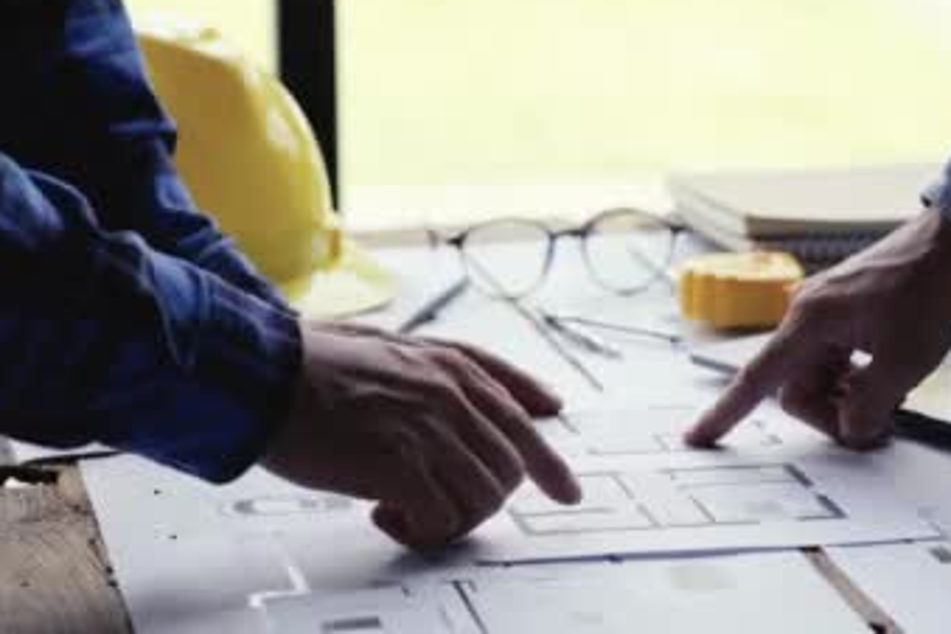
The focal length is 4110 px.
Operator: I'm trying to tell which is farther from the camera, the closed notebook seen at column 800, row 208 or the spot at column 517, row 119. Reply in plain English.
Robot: Of the closed notebook seen at column 800, row 208 and the spot at column 517, row 119, the one farther from the camera is the spot at column 517, row 119.
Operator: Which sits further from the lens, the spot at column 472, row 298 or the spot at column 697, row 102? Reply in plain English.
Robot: Seen from the camera, of the spot at column 697, row 102 and the spot at column 472, row 298 the further one is the spot at column 697, row 102.
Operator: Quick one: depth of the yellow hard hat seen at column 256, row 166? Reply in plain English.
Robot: Relative to the camera, the yellow hard hat seen at column 256, row 166 sits at a depth of 2.47m.
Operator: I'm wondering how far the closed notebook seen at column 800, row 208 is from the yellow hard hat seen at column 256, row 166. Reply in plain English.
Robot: A string stretched from the yellow hard hat seen at column 256, row 166 to the closed notebook seen at column 800, row 208 would measure 0.34m.
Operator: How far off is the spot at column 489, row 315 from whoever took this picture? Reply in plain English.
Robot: Looking through the camera, the spot at column 489, row 315 is about 2.47m away.
